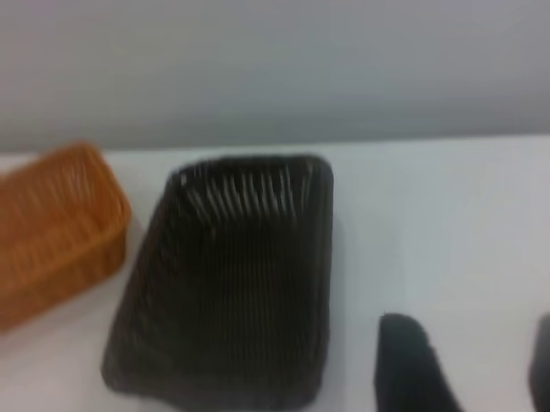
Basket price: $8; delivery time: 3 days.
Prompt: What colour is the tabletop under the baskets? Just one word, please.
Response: White

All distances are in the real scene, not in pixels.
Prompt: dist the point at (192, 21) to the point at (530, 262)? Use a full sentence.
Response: The actual distance between the point at (192, 21) and the point at (530, 262) is close to 20.4in.

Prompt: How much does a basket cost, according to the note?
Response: A basket costs $8.

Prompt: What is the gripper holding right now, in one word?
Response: Nothing

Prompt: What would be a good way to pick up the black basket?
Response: Grip it by the rim

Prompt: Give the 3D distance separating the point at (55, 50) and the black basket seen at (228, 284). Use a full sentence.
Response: From the point at (55, 50) to the black basket seen at (228, 284) it is 16.8in.

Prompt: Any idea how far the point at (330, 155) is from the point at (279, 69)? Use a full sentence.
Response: As the crow flies, the point at (330, 155) to the point at (279, 69) is 5.7in.

